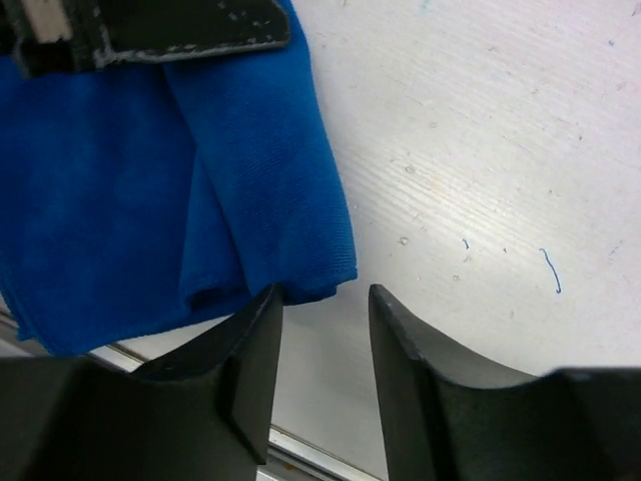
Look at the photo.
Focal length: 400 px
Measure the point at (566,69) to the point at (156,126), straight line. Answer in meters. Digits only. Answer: 0.201
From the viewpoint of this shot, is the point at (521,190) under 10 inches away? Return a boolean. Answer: true
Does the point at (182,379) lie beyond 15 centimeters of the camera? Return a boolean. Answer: false
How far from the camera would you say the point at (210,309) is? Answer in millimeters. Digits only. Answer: 188
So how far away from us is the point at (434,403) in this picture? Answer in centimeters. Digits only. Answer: 6.3
